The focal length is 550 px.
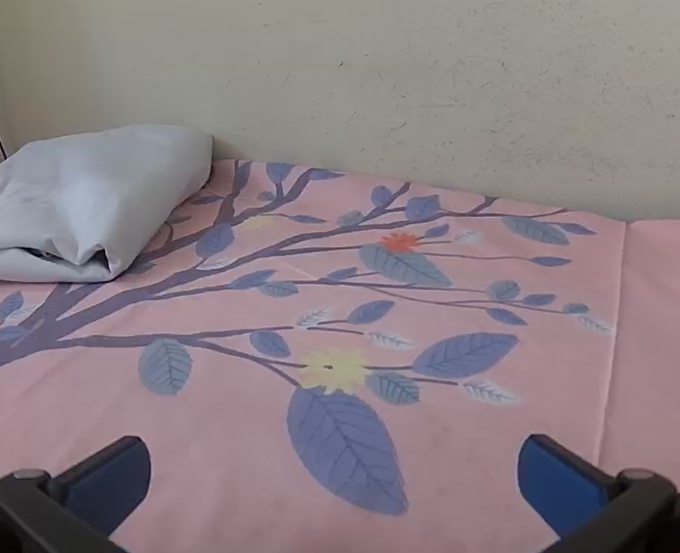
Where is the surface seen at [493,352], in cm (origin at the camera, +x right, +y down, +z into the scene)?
(6.6, 3.2, 23.6)

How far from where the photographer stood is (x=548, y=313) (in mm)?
263

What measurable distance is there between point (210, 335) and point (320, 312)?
55mm

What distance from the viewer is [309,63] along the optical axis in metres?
0.427

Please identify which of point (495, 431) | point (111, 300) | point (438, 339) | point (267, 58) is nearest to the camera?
point (495, 431)

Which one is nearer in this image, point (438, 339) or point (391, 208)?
point (438, 339)

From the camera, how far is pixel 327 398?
21.5 centimetres

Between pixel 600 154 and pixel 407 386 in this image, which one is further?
pixel 600 154

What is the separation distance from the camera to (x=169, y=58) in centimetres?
47.3

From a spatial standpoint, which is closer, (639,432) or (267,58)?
(639,432)

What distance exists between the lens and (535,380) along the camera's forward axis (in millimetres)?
217

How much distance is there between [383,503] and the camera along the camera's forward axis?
0.167 meters

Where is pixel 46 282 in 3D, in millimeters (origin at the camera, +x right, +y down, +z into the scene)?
(-187, 2, 326)

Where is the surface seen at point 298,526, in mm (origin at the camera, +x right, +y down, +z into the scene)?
(-13, 76, 161)

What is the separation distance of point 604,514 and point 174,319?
240mm

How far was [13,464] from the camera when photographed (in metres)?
0.185

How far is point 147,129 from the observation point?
46.2 centimetres

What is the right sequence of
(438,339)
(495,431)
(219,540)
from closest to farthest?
(219,540), (495,431), (438,339)

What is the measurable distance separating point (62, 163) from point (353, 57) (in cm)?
24.9

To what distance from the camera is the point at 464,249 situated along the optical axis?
33.4 centimetres

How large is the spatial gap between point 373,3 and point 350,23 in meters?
0.025

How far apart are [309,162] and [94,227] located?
198mm
